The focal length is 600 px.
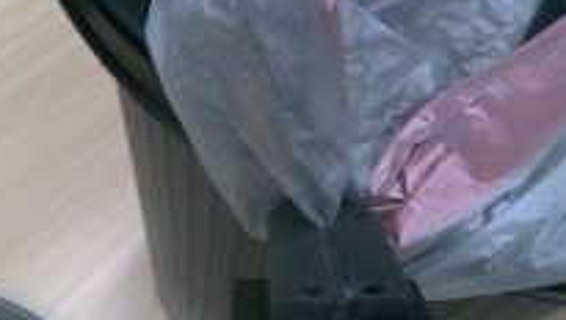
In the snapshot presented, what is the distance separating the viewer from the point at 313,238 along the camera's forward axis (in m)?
0.10

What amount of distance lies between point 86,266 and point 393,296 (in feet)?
1.04

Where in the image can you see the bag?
(390,86)

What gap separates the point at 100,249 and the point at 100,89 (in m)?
0.13

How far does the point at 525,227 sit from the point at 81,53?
407 millimetres

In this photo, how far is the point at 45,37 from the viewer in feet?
1.50

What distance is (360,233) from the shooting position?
0.316 feet

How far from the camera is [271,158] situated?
0.333ft

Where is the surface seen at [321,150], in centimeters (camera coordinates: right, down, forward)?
(0.6, -0.1, 10.0)

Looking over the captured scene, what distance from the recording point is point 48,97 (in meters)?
0.43

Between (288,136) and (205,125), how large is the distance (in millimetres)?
16

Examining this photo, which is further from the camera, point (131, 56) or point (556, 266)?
point (131, 56)

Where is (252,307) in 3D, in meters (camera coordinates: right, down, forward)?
(-0.005, 0.022, 0.088)

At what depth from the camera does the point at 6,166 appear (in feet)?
1.28

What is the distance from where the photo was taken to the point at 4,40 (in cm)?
44.8

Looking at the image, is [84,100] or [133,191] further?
[84,100]

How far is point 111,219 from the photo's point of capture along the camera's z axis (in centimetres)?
38.3

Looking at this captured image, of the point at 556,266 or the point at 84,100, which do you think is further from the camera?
the point at 84,100
